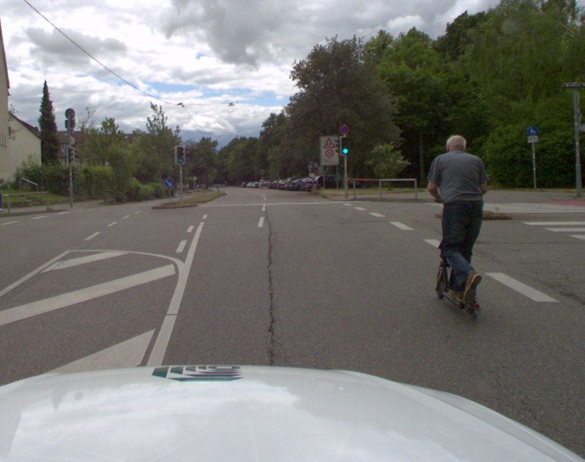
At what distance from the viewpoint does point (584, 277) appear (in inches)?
312

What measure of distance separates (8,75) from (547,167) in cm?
3908

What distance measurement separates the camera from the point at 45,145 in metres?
72.0

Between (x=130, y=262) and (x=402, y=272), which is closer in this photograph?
(x=402, y=272)

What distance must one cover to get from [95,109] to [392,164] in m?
44.2

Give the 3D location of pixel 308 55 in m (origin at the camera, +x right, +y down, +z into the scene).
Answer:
(0.90, -12.42, 38.28)

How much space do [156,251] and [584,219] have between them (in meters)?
10.3

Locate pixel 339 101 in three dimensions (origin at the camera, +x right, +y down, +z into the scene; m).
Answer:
(2.74, -8.22, 34.86)

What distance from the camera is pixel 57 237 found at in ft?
38.7

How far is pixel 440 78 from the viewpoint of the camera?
43.8 meters

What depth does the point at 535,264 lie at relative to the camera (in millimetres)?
8853

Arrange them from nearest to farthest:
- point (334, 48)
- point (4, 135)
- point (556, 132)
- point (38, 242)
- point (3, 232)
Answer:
point (38, 242) < point (3, 232) < point (556, 132) < point (334, 48) < point (4, 135)

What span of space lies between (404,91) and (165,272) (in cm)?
4039

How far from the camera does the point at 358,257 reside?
898 cm

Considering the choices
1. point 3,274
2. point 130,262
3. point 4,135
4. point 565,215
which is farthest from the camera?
point 4,135

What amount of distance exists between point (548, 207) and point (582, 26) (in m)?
16.7

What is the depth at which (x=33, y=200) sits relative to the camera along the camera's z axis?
27.6 meters

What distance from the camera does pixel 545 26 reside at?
26833mm

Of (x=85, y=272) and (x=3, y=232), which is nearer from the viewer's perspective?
(x=85, y=272)

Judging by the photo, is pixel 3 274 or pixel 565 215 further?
pixel 565 215

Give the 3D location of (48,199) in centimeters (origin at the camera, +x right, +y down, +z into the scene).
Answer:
(-1413, -167, 2889)

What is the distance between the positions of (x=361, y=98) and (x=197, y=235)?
2703 cm

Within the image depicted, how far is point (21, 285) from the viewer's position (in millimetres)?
6845
